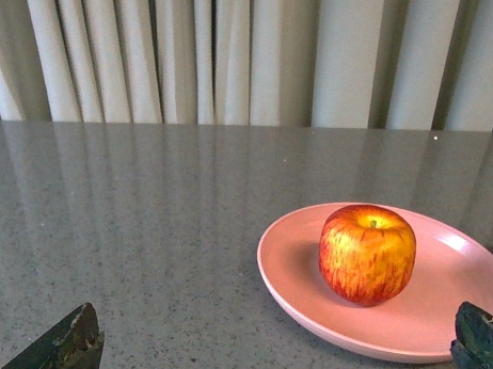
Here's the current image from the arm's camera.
For a two-finger grasp, how wide is the apple (cm)? A rough figure will do. 7
Checking: how far is the plate at 410,327 from the apple at 367,242 (cm)? A rough figure will do. 7
In this picture, how far from the camera is the apple (cm)? A rough figure will do. 29
